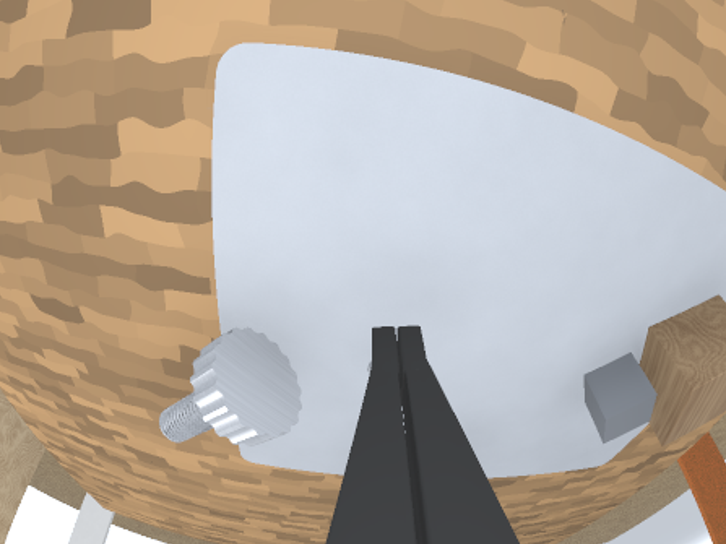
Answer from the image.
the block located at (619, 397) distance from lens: 153 millimetres.
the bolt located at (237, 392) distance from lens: 126 millimetres.
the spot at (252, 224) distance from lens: 128 millimetres.
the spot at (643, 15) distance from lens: 79 millimetres.
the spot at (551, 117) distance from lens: 104 millimetres.
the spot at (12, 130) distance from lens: 101 millimetres.
